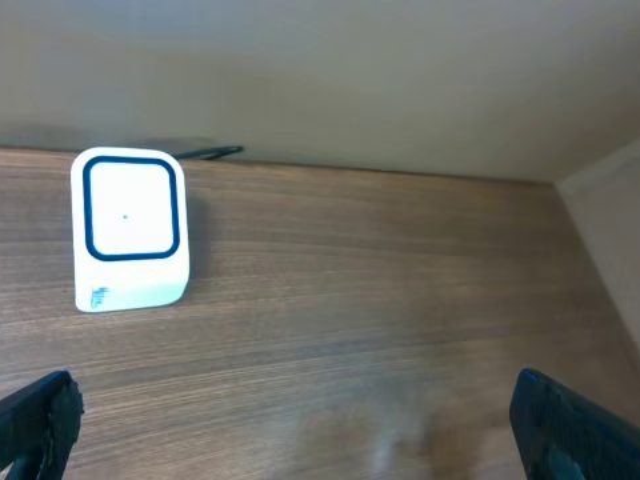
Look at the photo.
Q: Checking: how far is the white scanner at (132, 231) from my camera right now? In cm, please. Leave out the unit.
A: 34.2
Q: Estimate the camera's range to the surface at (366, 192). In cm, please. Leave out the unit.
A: 58.7
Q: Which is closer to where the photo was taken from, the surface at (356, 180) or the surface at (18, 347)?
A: surface at (18, 347)
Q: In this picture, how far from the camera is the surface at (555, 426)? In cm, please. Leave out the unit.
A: 8.1
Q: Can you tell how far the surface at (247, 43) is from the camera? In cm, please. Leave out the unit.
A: 37.6
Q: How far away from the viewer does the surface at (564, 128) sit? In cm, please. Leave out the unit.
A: 64.3
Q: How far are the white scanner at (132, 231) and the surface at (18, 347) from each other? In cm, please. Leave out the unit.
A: 13.0
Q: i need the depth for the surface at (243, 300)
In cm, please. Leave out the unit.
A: 43.9
